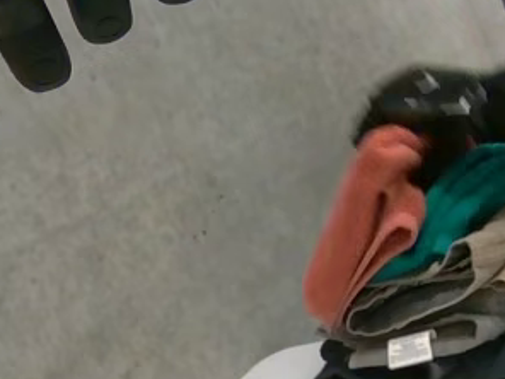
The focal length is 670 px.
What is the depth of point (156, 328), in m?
0.87
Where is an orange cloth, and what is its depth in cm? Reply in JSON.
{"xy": [376, 217], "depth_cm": 61.1}
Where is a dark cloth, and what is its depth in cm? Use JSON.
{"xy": [500, 366], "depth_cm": 59.7}
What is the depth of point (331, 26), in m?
1.46
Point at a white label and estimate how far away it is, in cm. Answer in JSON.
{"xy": [410, 350], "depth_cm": 62.6}
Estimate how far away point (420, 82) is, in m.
0.63
